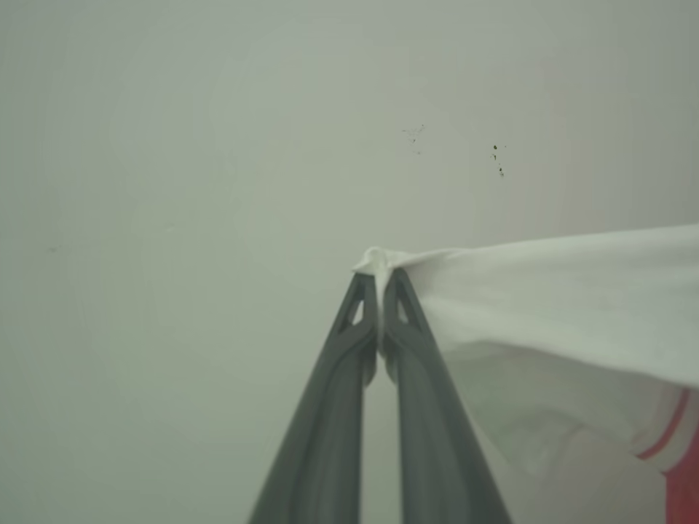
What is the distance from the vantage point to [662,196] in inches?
14.36

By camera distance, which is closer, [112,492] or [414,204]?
[414,204]

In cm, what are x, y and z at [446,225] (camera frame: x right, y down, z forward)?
(11.1, -4.2, 40.0)

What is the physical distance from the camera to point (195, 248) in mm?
436

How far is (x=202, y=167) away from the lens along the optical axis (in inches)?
16.64

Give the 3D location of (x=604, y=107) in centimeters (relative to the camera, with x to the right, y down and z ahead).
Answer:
(28.8, -17.6, 36.2)

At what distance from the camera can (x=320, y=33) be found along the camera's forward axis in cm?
39.5

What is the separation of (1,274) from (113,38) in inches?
12.48

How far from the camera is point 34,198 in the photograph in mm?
449

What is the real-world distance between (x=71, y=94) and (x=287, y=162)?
0.269 metres

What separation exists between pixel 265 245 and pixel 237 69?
0.207 meters

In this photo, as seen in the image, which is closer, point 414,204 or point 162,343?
point 414,204

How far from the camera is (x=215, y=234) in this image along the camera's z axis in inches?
16.98

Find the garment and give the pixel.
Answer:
(585, 306)

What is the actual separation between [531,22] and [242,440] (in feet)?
1.961

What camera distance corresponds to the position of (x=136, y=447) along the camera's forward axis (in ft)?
1.552

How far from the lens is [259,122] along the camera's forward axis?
41.0 centimetres
